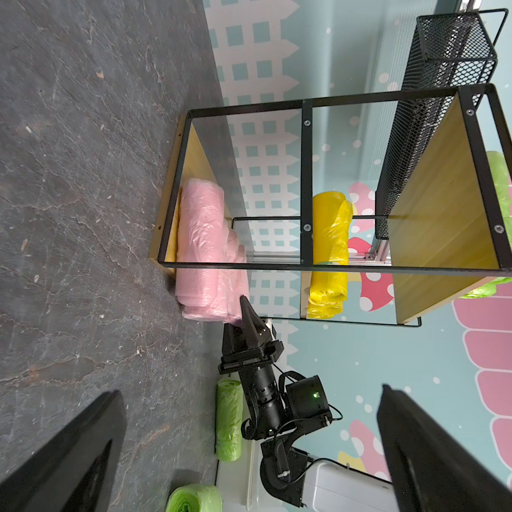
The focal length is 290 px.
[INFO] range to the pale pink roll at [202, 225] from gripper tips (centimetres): 27
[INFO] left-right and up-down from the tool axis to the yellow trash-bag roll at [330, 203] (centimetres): 11 right, 3 down
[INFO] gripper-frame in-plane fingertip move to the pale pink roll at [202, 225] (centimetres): 5 left, 4 down
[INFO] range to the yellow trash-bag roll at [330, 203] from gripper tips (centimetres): 32
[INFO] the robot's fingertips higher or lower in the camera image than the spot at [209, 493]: higher
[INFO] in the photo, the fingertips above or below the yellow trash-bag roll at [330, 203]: below
